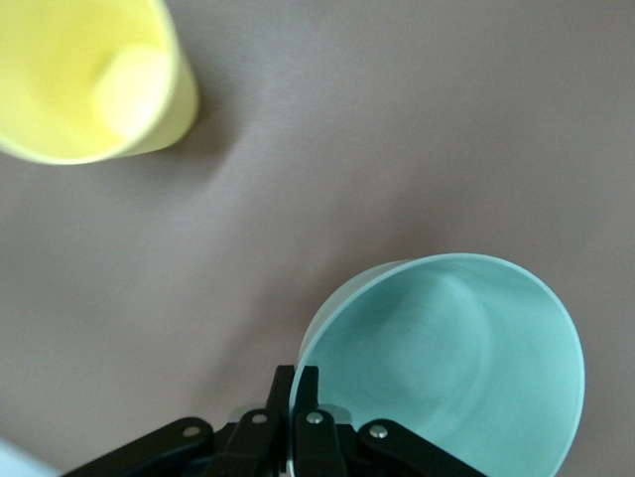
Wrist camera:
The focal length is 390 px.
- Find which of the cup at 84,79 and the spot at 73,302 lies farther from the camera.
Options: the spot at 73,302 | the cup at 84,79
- the spot at 73,302
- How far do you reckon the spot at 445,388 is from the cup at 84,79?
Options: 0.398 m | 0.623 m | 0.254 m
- 0.254 m
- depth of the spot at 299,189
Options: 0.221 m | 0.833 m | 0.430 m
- 0.221 m
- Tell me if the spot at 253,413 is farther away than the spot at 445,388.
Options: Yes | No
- No
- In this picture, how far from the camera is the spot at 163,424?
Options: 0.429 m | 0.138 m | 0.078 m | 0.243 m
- 0.243 m
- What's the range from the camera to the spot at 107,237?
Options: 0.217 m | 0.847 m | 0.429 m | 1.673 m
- 0.217 m
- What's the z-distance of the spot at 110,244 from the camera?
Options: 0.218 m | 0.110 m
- 0.218 m
